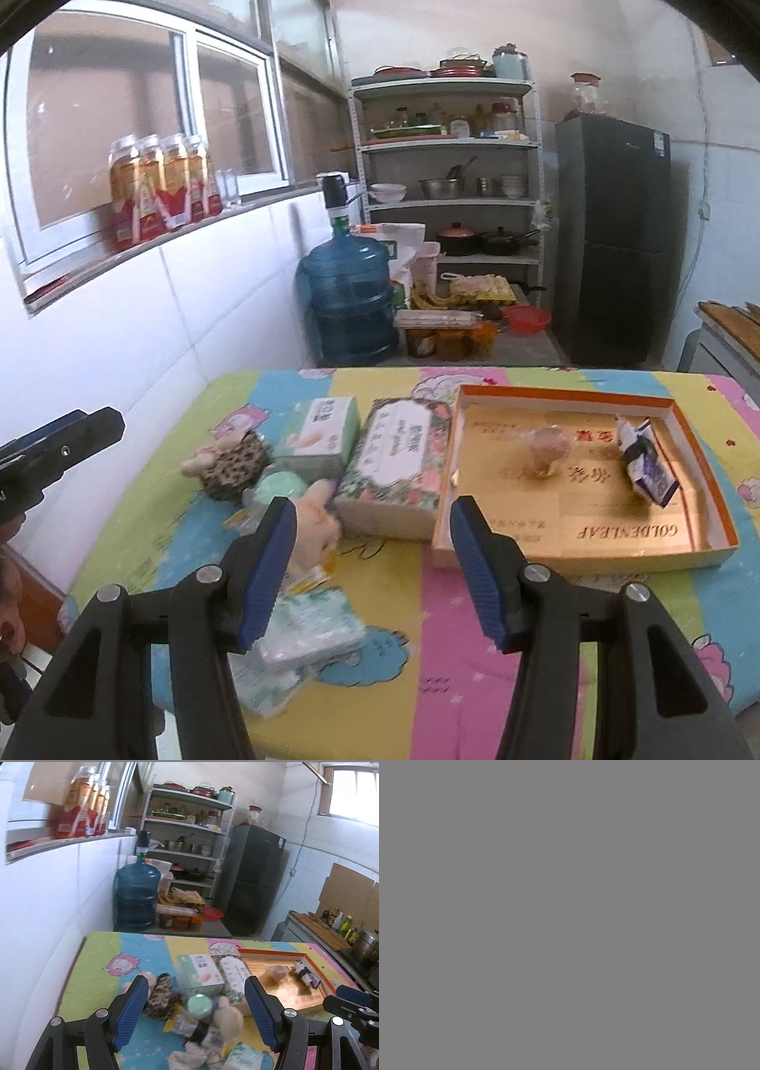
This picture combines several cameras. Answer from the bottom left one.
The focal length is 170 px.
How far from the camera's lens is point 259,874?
2033 mm

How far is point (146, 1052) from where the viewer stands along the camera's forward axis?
7.99 inches

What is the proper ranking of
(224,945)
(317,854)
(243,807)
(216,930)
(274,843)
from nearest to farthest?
1. (224,945)
2. (216,930)
3. (317,854)
4. (274,843)
5. (243,807)

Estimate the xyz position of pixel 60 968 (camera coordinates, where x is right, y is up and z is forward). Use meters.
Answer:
(-0.284, -0.106, 0.290)

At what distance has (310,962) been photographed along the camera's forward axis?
483 mm

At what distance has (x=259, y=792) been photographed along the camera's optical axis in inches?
79.04

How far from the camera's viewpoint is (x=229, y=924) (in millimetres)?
2270

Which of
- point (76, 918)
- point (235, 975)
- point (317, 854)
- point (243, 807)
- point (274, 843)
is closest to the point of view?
point (235, 975)

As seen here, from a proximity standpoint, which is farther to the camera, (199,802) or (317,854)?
(199,802)

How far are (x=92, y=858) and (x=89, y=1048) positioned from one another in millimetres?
558

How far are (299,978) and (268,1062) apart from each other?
0.994ft

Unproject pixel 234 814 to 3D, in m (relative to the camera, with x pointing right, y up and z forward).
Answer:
(0.619, 1.477, 2.116)

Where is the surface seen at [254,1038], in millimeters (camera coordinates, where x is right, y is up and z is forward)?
(123, -229, 250)

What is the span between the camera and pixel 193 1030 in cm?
23.0

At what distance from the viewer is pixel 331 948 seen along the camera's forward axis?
88.8cm

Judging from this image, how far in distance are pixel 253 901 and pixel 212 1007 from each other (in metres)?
2.14

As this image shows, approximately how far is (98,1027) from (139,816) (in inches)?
80.21

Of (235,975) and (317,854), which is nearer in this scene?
(235,975)

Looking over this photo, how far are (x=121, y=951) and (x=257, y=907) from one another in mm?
2163

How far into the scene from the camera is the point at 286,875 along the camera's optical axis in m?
2.08

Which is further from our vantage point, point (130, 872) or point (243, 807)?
point (243, 807)

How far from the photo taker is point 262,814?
7.149ft

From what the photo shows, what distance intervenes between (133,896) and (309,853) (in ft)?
6.68
